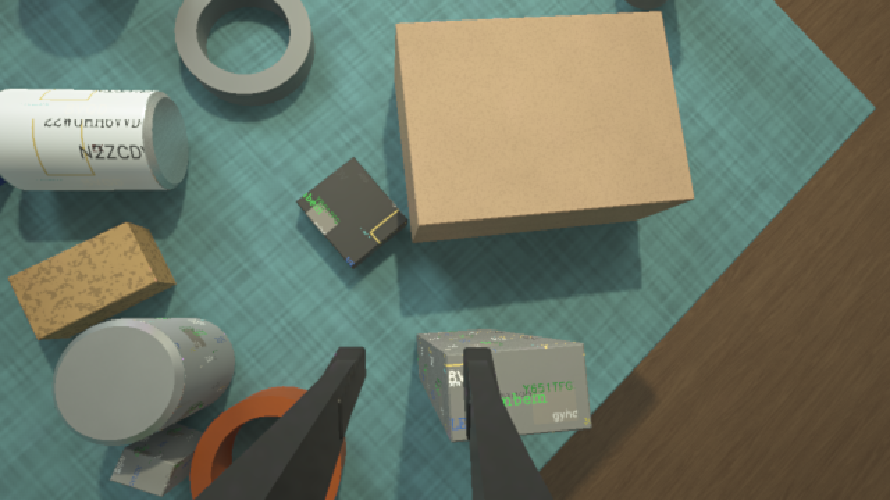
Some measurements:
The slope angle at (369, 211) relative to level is 0 deg.
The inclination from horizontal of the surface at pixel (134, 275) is 0 deg.
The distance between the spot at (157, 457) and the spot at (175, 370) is 72 millimetres.
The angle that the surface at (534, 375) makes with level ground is 0 deg.
